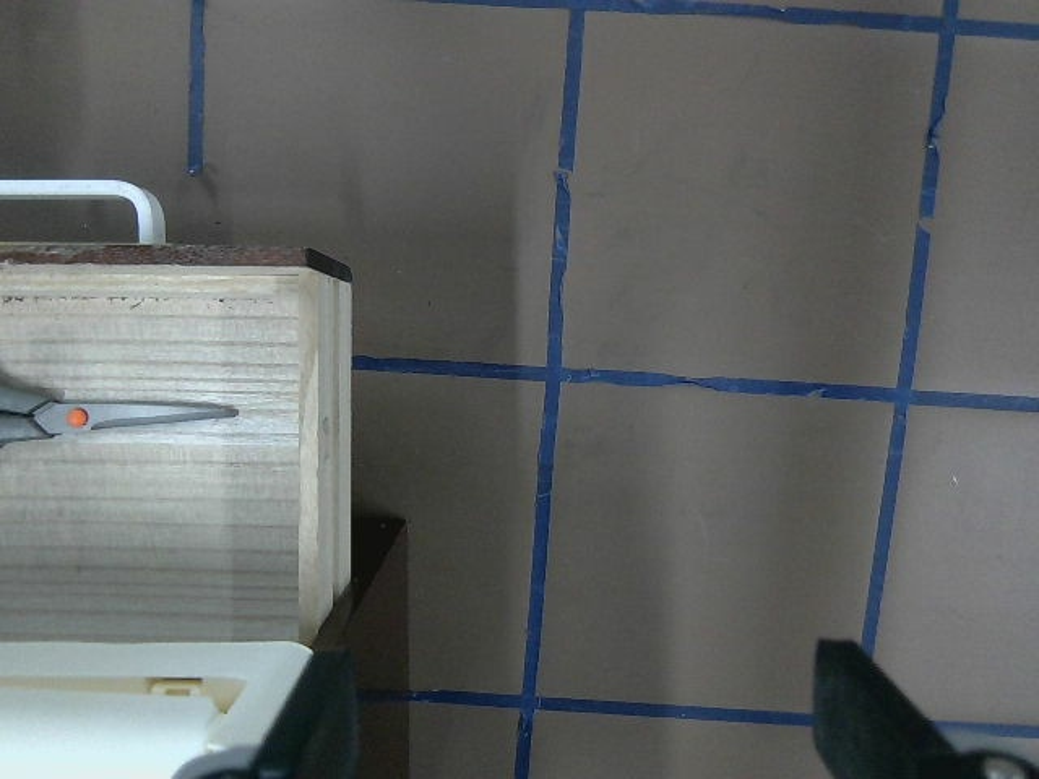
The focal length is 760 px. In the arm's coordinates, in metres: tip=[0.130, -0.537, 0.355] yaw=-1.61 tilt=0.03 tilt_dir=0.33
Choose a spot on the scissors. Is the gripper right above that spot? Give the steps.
Scissors: pixel (30, 414)
Going straight down, the gripper lands at: (548, 432)
Gap right in the image ≈ -0.274 m
Gap up in the image ≈ 0.031 m
Image right, in the arm's axes = (cos(yaw), sin(yaw)) = (cos(-1.61), sin(-1.61)) = (-0.039, -0.999)
Image up, in the arm's axes = (-sin(yaw), cos(yaw)) = (0.999, -0.039)
Move = gap right · image right + gap up · image up = -0.274 · (-0.039, -0.999) + 0.031 · (0.999, -0.039) = (0.042, 0.273) m
Target = tip + move = (0.130, -0.537) + (0.042, 0.273) = (0.172, -0.264) m
Distance to move = √(0.042² + 0.273²) = 0.276 m
Lined up (within 0.02 m)? 0.276 ≥ 0.02, so no
